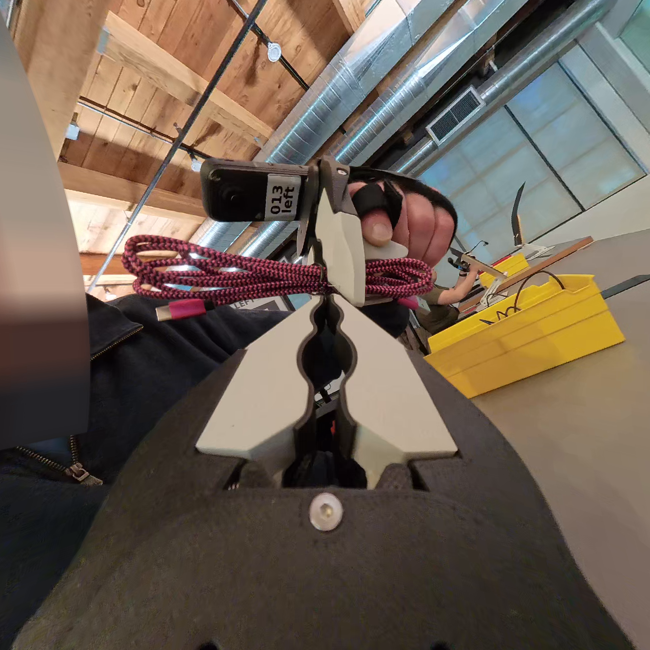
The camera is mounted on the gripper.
> Which is the more faraway one, pixel x=93, y=498 or pixel x=138, y=22?
pixel x=138, y=22
> Which is the more faraway one, pixel x=596, y=289 or pixel x=423, y=585?
pixel x=596, y=289
> Which is the more faraway one, pixel x=596, y=194 or pixel x=278, y=346?
pixel x=596, y=194
> what is distance of pixel x=26, y=621 to the camera
Give it in inches.
6.9 inches
> Roughly how far is pixel x=138, y=22 from pixel x=423, y=585 in the actual scene in inches?
121.1 inches
